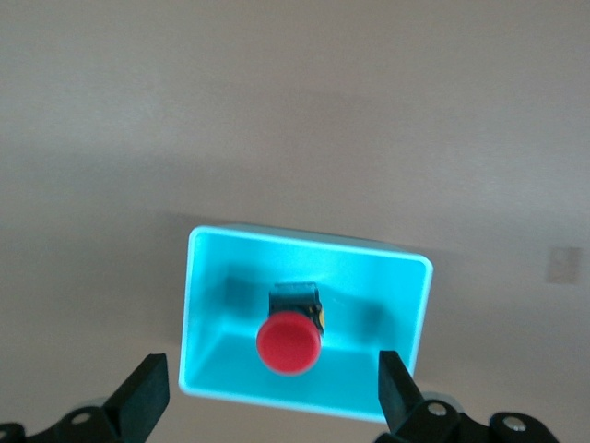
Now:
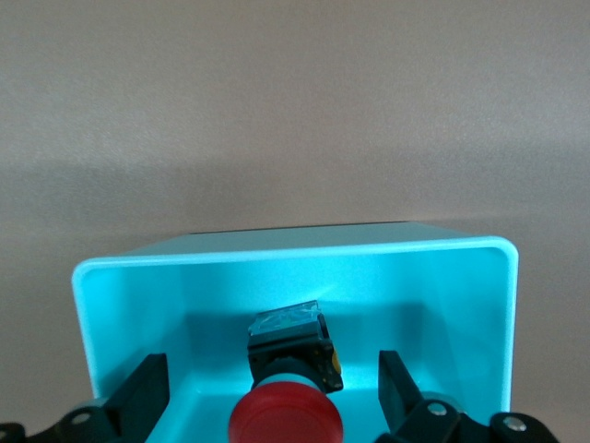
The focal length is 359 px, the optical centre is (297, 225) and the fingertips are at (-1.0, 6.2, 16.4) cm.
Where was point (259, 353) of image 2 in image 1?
[276, 304]
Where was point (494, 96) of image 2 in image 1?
[452, 173]
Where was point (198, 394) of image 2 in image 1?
[223, 332]
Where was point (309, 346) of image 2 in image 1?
[307, 305]
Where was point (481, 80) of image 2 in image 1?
[444, 162]
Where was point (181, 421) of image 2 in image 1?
[212, 344]
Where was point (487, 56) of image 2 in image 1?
[451, 148]
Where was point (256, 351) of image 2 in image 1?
[274, 302]
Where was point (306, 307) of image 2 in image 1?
[308, 285]
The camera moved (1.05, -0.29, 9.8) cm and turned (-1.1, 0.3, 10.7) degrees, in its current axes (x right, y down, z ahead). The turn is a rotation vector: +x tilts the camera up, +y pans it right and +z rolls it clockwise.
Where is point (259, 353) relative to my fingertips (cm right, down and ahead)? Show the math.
In image 1: (276, 304)
Lens distortion: small
Without the rotation = (276, 304) rotated by (1.1, -0.3, -10.7) degrees = (289, 300)
Shift in y = 300 - 353 = -53 px
Pixels from centre = 300 - 225 = 75 px
Depth = (focal length × move down - pixels from centre × move ahead) / shift = (359 × (-0.29) - 75 × 9.8) / (-53) = (-104.11 - 735) / (-53) = -839.11 / (-53) = 15.8 cm
Right of the camera = (x - centre x) × depth / focal length = (259 - 297) × 15.8 / 359 = -1.7 cm
Down from the camera = (y - centre y) × depth / focal length = (353 - 225) × 15.8 / 359 = 5.6 cm
Offset = (right, down, depth) - fingertips = (-1.7, 5.6, 15.8) - (-1.0, 6.2, 16.4) = (-0.7, -0.6, -0.6) cm
Is that point where the fingertips would close? yes
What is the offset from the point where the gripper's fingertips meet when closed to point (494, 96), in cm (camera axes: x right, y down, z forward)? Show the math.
In image 1: (452, 173)
Lens distortion: small
Without the rotation = (452, 173) rotated by (1.1, -0.3, -10.7) degrees = (437, 138)
Shift in x = 437 - 494 = -57 px
Pixels from centre = 437 - 297 = 140 px
Depth = (focal length × move right - pixels from centre × move ahead) / shift = (359 × 1.05 - 140 × 9.8) / (-57) = (376.95 - 1372) / (-57) = -995.05 / (-57) = 17.5 cm
Right of the camera ≈ 9.8 cm
Down from the camera ≈ -6.3 cm
Offset = (right, down, depth) - fingertips = (9.8, -6.3, 17.5) - (-1.0, 6.2, 16.4) = (10.8, -12.5, 1.1) cm
Is that point where the fingertips would close? no
